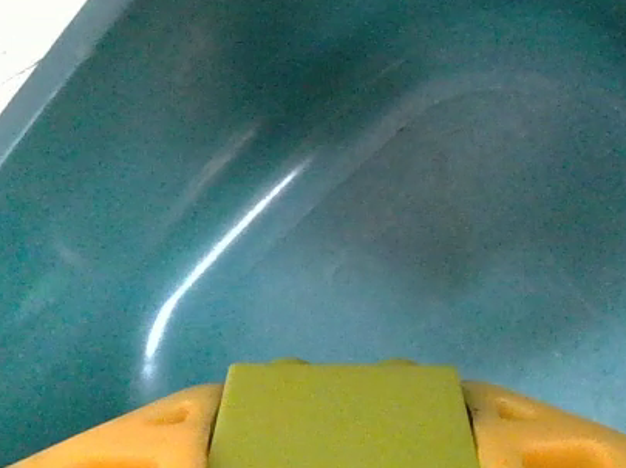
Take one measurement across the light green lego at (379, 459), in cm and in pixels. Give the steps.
Actual span ≈ 3.0 cm
Edge pixels: (209, 459), (476, 459)
Apparent span = 476 - 209 = 267 px
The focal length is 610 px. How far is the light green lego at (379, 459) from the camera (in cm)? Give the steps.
Distance from the camera = focal length · actual span / apparent span = 610 · 3.0 / 267 = 6.9 cm
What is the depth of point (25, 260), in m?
0.099
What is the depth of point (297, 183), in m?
0.129
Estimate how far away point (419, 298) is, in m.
0.124
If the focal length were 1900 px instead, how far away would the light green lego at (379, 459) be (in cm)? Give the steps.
Distance from the camera = focal length · actual span / apparent span = 1900 · 3.0 / 267 = 21.3 cm
